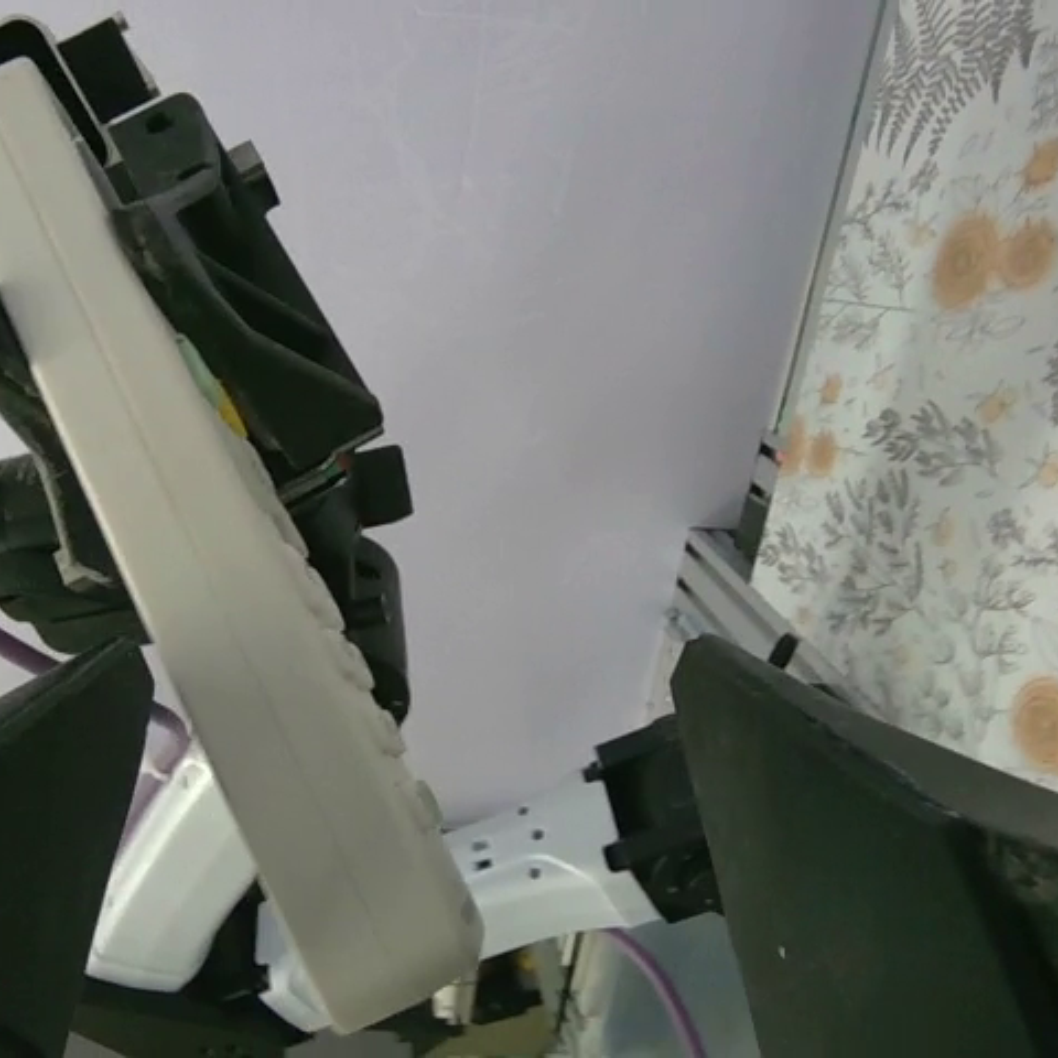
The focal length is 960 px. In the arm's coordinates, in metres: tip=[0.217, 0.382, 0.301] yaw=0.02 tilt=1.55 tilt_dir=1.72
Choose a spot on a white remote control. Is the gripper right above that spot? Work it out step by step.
White remote control: pixel (333, 805)
Going straight down, the gripper lands: right of the picture
Error right in the picture ≈ 0.022 m, after correcting for the viewing angle (in raw pixels, the point is left of the landing spot)
Error up in the picture ≈ -0.030 m
Picture right, in the arm's axes = (cos(yaw), sin(yaw)) = (cos(0.02), sin(0.02)) = (1.000, 0.020)
Picture up, in the arm's axes = (-sin(yaw), cos(yaw)) = (-0.020, 1.000)
Move = error right × picture right + error up × picture up = 0.022 × (1.000, 0.020) + (-0.030) × (-0.020, 1.000) = (0.023, -0.030) m
New position = tip + move = (0.217, 0.382) + (0.023, -0.030) = (0.240, 0.352) m
Length of the move = √(0.023² + (-0.030)²) = 0.038 m
Lined up (within 0.02 m)? 0.038 ≥ 0.02, so no
